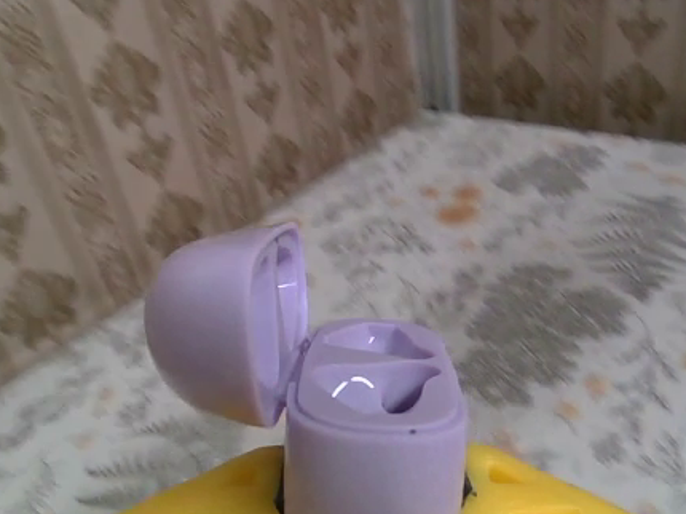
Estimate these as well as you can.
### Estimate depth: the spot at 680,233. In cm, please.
The camera is 49.3 centimetres from the spot at 680,233.

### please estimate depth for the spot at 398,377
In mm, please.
The depth is 77 millimetres.

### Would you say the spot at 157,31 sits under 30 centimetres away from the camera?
No

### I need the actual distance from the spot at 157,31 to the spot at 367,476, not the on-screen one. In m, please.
I get 0.542 metres.

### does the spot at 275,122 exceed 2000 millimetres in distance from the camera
No

